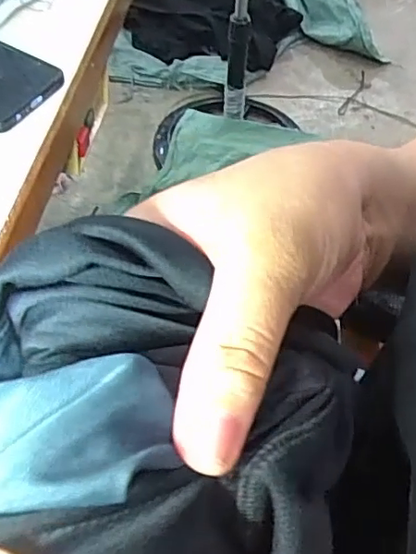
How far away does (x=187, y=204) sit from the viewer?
0.184m

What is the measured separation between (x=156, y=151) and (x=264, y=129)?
38.1 centimetres

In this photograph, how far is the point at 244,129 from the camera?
4.623 ft

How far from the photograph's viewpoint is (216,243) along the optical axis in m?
0.176

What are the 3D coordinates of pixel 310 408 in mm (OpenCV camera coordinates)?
(29, 38, 166)

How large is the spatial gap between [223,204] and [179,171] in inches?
48.87

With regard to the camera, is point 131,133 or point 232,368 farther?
point 131,133

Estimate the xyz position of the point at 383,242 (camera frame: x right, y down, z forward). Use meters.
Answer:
(0.070, -0.014, 0.232)

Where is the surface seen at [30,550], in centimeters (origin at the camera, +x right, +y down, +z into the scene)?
(-3.6, 5.6, 11.8)

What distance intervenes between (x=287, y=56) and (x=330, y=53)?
142 mm

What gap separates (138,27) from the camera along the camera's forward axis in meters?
1.710

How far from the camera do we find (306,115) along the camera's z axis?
164.6cm

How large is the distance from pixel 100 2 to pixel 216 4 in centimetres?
135.5

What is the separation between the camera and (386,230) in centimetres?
23.1

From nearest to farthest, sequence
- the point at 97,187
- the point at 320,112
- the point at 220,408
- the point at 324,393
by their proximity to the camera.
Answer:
the point at 220,408 < the point at 324,393 < the point at 97,187 < the point at 320,112

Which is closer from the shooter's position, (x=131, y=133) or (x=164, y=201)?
(x=164, y=201)

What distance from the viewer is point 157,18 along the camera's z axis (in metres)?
1.731

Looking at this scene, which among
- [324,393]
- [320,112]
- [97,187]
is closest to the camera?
[324,393]

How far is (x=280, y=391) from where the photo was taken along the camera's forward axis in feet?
0.553

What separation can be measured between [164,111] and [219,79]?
0.195 meters

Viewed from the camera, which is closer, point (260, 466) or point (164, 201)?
point (260, 466)

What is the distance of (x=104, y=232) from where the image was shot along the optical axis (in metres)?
0.166

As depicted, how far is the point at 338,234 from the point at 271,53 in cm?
170.0
